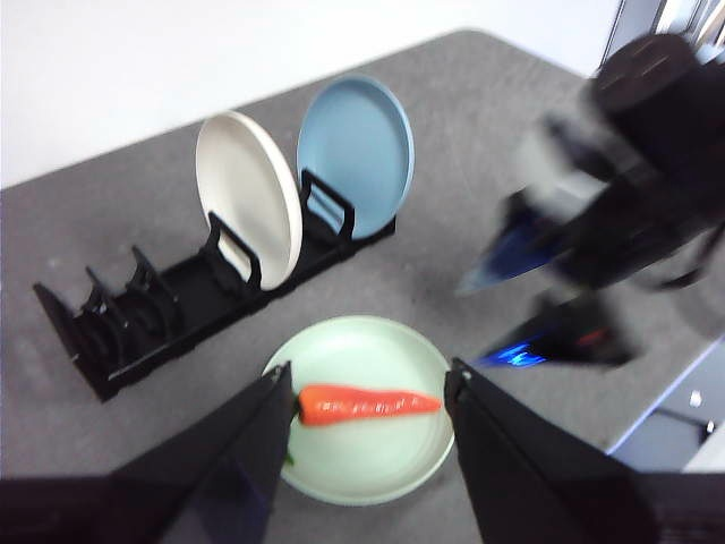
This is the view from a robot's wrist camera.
[request] What's the distance to the point at (x=181, y=356) from the camera position? Tell me briefly.
[reply] Roughly 0.569 m.
[request] Using depth, how far is the point at (x=700, y=132) from the point at (x=511, y=326)? Tell me briefly.
[reply] My estimate is 0.344 m.
[request] Taking depth into account, what's the distance between the point at (x=444, y=171) and the point at (x=429, y=68)? Tell me briefly.
[reply] Estimated: 0.341 m.
[request] Which is nearer to us in this shot, the point at (x=465, y=111) or the point at (x=444, y=171)? Tell me briefly.
[reply] Should be the point at (x=444, y=171).
